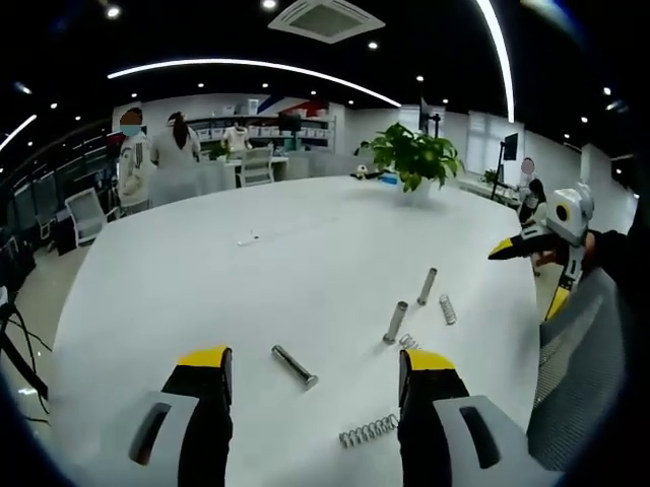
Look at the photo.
Roughly how far is the surface at (255,143) from the surface at (400,230) in the actual scene? Measure in metres. Answer in JSON.
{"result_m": 5.563}
What's the camera's distance to the surface at (296,95)? Measure in metres. Answer in JSON.
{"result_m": 5.117}
How far off is the surface at (171,182) from the surface at (228,125)? Measure in metres. Answer in JSON.
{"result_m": 4.775}
Guess how far the surface at (171,182) is from the lens. Measure in metres. Answer in JSON.
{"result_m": 0.861}
Measure how far the surface at (156,333) and the surface at (296,95) are from each other. Measure in metres. Answer in JSON.
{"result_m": 6.864}
Let me know the depth of the surface at (400,230). Measure in metres. Answer in JSON.
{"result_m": 0.550}
I wonder if the surface at (228,125) is further away from the camera than the surface at (156,333). Answer in JSON.
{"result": true}
Of the two, the surface at (478,391) and the surface at (255,143), which is closest to the camera? Answer in JSON.
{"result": "surface at (478,391)"}
